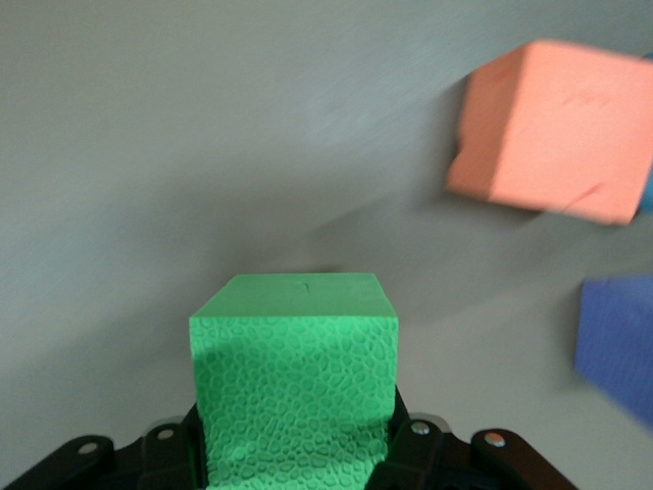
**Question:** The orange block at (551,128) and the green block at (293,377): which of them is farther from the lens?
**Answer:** The orange block

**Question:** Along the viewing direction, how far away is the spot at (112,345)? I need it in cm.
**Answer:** 22.3 cm

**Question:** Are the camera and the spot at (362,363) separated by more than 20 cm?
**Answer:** No

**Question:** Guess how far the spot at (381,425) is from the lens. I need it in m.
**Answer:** 0.117 m

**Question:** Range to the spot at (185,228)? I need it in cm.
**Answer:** 21.1 cm

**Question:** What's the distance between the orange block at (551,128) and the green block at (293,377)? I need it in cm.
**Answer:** 13.4 cm

